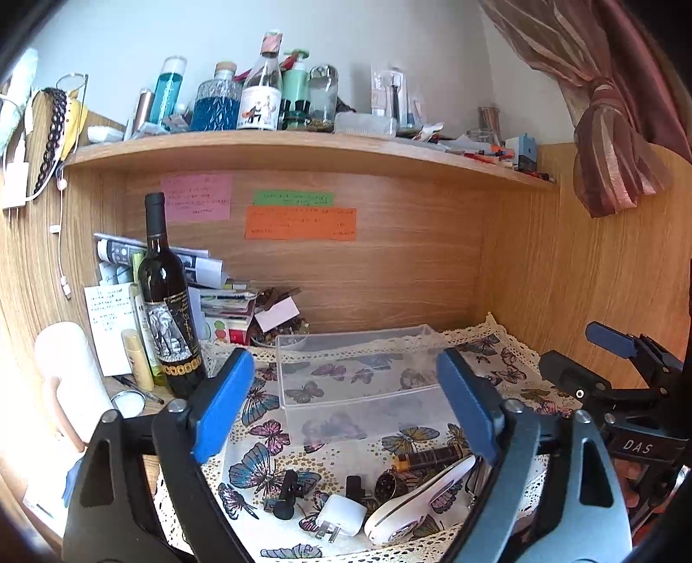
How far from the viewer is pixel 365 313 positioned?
0.55 m

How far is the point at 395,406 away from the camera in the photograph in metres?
0.27

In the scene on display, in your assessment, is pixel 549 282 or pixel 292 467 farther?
pixel 549 282

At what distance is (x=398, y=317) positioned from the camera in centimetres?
57.5

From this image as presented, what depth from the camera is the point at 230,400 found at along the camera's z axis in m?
0.09

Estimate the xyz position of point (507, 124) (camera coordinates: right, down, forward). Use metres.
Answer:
(0.386, -0.370, 0.468)

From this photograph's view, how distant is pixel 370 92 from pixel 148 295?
0.53 meters

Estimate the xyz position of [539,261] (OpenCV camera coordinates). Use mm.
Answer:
(363, -34, 404)

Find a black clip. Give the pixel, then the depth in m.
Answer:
(287, 494), 0.195 m

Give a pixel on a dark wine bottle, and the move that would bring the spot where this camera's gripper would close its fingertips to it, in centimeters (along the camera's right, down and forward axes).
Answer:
(166, 303), offset (-21.9, -0.6, 14.0)

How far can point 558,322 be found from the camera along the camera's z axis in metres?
0.36

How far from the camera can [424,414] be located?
0.971ft

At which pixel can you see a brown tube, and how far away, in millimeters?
(432, 456), 236 millimeters

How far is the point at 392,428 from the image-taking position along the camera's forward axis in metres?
0.29

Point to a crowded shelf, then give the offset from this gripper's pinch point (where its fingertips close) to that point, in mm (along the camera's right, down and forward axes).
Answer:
(302, 147), offset (-46, -175, 123)

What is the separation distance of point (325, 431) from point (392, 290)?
1.145 feet

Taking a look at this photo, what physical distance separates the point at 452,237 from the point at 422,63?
41.9 cm

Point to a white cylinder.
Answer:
[73, 376]

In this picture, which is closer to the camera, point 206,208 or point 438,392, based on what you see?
point 438,392

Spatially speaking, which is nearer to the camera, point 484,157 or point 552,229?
point 484,157

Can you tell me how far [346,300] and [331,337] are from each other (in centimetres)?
14.1

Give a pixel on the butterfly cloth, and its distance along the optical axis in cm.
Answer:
(259,433), 27.2 cm

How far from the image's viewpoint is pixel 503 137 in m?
0.49
